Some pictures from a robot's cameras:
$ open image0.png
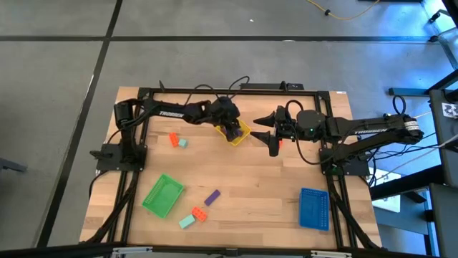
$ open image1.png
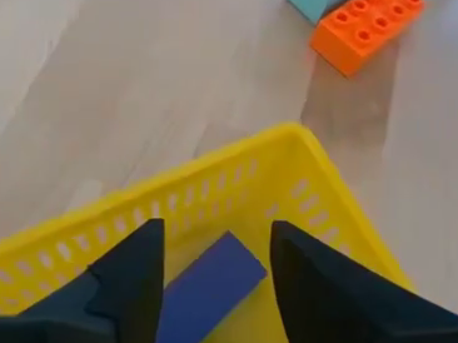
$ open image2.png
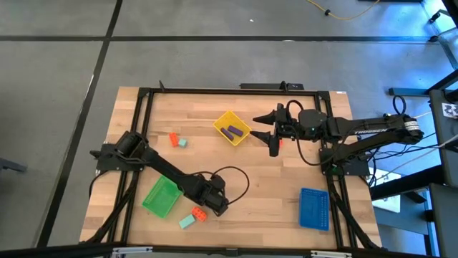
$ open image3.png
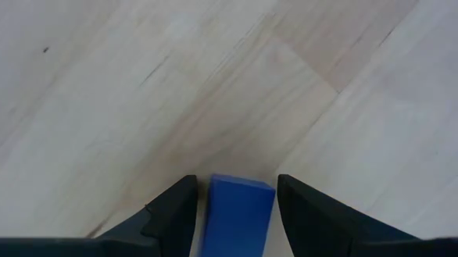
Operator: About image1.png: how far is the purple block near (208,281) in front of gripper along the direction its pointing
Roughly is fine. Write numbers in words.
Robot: Four centimetres.
